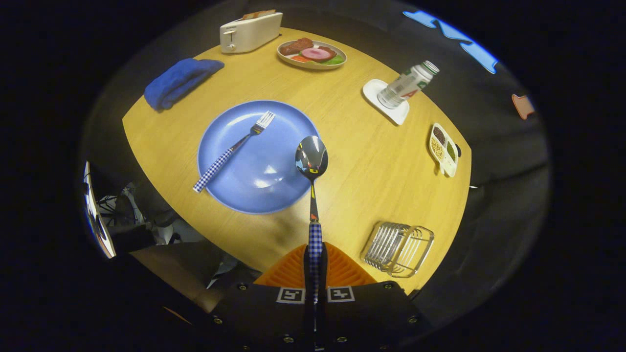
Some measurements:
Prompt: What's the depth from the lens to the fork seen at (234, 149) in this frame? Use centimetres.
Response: 23.2 cm.

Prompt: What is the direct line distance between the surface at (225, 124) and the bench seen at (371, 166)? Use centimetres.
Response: Estimated: 29.4 cm.

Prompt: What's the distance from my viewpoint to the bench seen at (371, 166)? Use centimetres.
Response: Estimated at 31.0 cm.

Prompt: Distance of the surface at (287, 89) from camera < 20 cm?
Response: no

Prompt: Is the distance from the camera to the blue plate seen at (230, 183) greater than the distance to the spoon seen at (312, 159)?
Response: yes

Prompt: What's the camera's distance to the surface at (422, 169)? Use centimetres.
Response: Somewhere near 34.5 cm.

